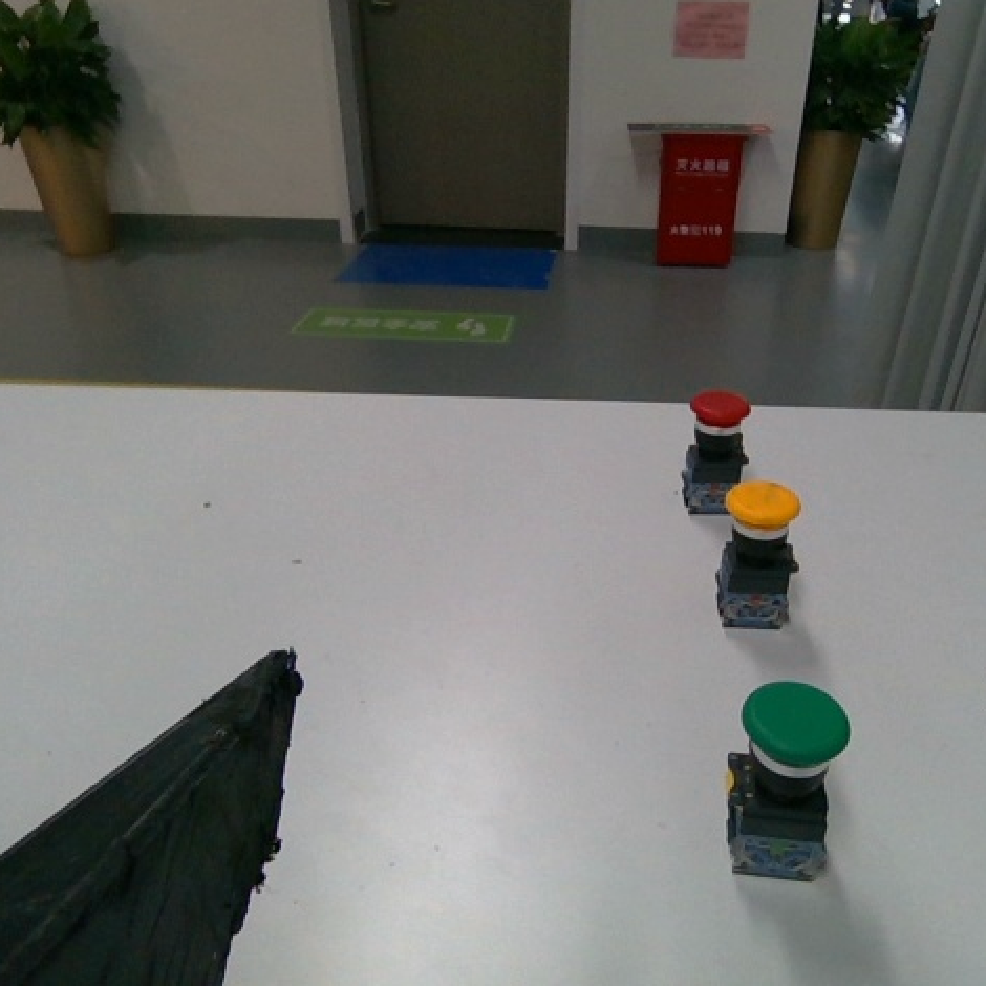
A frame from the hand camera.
A scan reads the image's pixels row by row starting from the top. Which does it reach first, the green-capped button at 796,722 or the yellow button at 762,504? Answer: the yellow button
If only the right half of the picture were kept, would the red-capped button at 716,408 be cropped out? Answer: no
